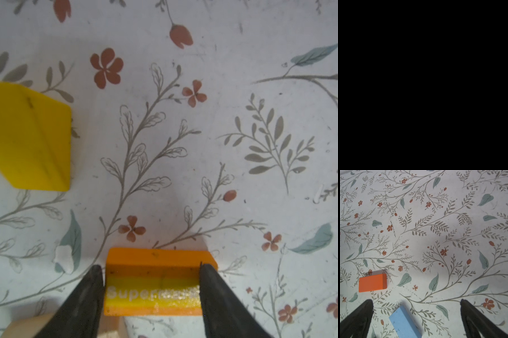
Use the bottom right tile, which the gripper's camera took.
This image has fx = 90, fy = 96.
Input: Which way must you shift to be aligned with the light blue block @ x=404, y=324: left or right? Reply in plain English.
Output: With respect to the fingers, the light blue block @ x=404, y=324 is located on the left.
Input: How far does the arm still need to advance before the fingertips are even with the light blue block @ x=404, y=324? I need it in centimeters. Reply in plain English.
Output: Along where the gripper points, the separation between its tips and the light blue block @ x=404, y=324 is 3.3 cm.
